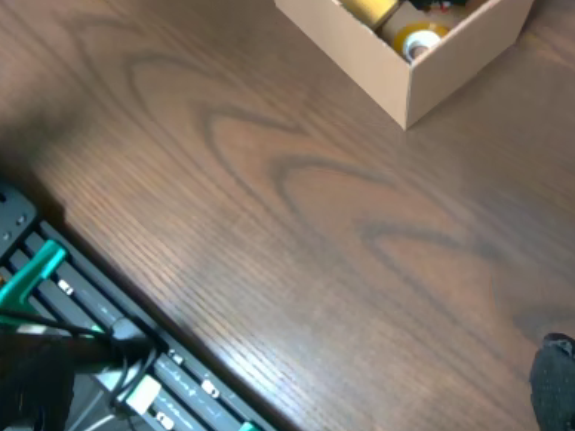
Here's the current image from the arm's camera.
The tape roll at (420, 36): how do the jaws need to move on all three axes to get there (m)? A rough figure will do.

0.11 meters to the right, 0.02 meters up and 0.38 meters forward, gripper frame.

